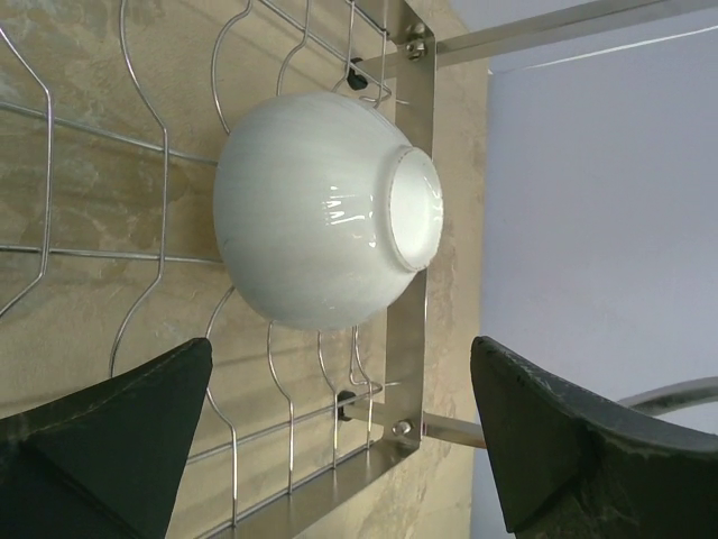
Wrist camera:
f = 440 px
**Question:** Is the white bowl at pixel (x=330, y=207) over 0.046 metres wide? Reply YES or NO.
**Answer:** YES

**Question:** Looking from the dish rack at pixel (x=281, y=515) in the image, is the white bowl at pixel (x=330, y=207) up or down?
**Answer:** up

